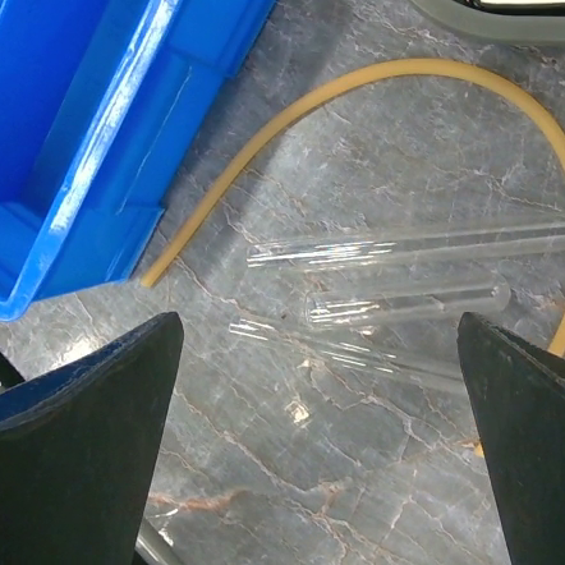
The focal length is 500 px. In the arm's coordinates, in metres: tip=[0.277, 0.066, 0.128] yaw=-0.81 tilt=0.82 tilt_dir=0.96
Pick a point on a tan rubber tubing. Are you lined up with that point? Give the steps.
Tan rubber tubing: at (436, 67)
Spot straight below the gripper: (367, 283)
Offset right in the image ~ 0.035 m
Offset up in the image ~ 0.106 m
Image right, in the arm's axes = (cos(yaw), sin(yaw)) = (cos(-0.81), sin(-0.81)) = (0.689, -0.724)
Image up, in the arm's axes = (-sin(yaw), cos(yaw)) = (0.724, 0.689)
Move = offset right * image right + offset up * image up = 0.035 * (0.689, -0.724) + 0.106 * (0.724, 0.689) = (0.101, 0.048) m
Target = tip + move = (0.277, 0.066) + (0.101, 0.048) = (0.378, 0.114) m
Length of the move = sqrt(0.101**2 + 0.048**2) = 0.112 m
Lined up (within 0.02 m)? 0.112 >= 0.02, so no
